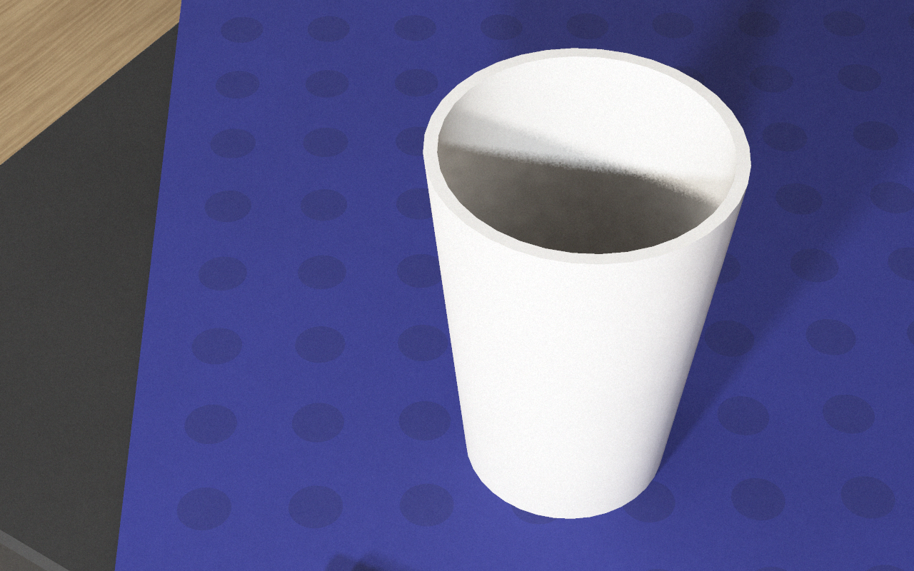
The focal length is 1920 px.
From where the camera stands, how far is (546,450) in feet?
1.440

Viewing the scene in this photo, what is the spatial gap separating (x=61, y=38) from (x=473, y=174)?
1.342 metres

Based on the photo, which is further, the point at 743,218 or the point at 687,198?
the point at 743,218

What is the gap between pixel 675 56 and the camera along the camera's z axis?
0.586 m

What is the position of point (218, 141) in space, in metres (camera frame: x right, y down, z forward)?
(-0.069, -0.042, 0.556)

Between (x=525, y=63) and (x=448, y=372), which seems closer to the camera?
(x=525, y=63)

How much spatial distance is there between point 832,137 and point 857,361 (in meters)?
0.089

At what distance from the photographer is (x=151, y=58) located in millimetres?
585

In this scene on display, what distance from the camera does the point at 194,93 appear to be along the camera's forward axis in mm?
572

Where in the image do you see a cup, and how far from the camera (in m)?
(571, 322), 0.400 m

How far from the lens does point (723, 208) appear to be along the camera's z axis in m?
0.397

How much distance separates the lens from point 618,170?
0.449 m

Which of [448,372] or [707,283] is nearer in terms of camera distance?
[707,283]

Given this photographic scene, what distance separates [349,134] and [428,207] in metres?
0.039

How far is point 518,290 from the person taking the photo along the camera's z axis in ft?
1.304

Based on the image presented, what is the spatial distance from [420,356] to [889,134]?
6.41 inches

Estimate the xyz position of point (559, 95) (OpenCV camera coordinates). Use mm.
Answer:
(23, -43, 438)

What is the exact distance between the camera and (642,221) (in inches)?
17.88
